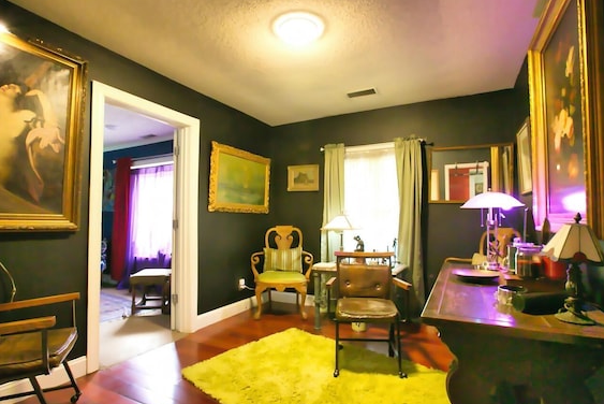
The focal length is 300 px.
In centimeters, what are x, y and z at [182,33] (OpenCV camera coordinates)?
(-87, -122, 224)

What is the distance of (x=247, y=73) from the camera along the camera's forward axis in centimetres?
286

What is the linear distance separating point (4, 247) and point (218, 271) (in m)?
1.87

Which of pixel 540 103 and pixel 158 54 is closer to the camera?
pixel 540 103

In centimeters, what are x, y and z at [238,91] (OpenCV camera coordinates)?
(-68, -118, 328)

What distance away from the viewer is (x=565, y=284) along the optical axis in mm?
1168

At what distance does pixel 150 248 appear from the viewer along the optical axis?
5.09m

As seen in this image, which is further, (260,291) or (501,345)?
(260,291)

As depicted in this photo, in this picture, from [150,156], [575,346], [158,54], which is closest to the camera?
[575,346]

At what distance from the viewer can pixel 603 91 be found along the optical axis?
3.59 ft

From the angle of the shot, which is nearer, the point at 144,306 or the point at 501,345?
the point at 501,345

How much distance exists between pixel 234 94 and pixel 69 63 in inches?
58.2

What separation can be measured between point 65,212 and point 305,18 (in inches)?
84.1

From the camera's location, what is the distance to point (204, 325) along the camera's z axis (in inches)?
126

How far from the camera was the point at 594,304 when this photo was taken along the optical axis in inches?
46.5

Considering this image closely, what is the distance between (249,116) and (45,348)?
126 inches

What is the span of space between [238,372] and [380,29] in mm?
2699

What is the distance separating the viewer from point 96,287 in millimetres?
2289

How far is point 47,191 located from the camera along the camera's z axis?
2073 mm

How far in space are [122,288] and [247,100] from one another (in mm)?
4017

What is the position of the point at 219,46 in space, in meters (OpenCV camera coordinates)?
(-0.65, -1.22, 2.41)

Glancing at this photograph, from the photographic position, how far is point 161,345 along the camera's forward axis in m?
2.76

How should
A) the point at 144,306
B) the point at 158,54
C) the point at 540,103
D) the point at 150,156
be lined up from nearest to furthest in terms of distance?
the point at 540,103
the point at 158,54
the point at 144,306
the point at 150,156
